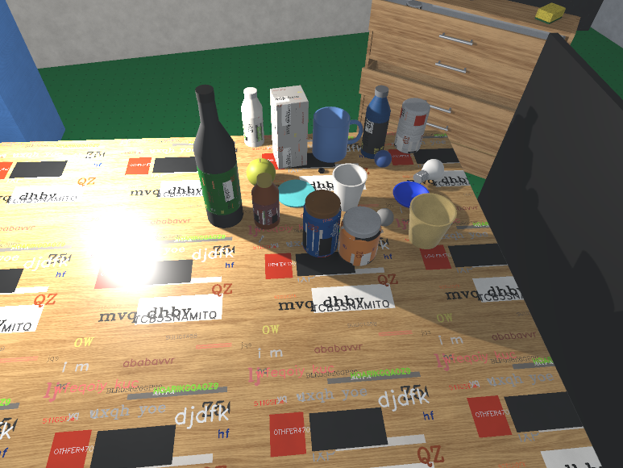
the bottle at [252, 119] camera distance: 1058 mm
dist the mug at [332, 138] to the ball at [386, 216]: 240 mm
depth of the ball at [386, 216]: 929 mm
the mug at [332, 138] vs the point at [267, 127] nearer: the mug at [332, 138]
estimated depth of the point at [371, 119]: 1025 mm
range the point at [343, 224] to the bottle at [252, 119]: 393 mm
